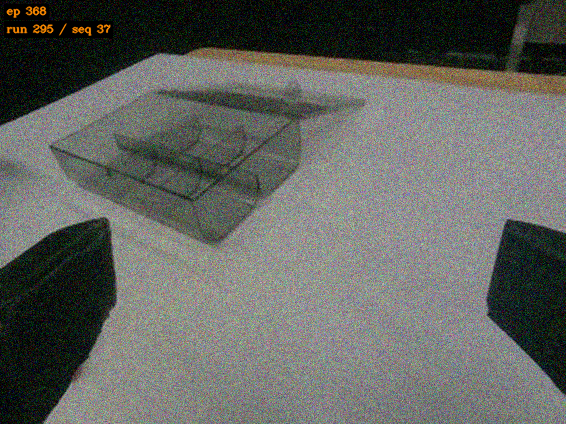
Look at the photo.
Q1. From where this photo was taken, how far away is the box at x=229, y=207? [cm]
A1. 26.6cm or so.

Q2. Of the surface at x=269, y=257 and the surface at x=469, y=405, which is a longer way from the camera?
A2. The surface at x=269, y=257 is more distant.

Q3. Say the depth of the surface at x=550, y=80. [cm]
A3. Somewhere near 41.6cm.

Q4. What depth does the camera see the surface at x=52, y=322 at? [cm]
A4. Estimated at 6.2cm.

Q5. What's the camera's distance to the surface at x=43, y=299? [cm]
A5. That's 6.0cm.

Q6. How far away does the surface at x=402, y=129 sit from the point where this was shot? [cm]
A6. 35.8cm, roughly.

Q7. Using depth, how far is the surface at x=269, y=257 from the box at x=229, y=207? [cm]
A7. roughly 4.5cm

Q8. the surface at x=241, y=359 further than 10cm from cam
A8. Yes.

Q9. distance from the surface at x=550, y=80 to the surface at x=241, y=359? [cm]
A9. approx 43.0cm

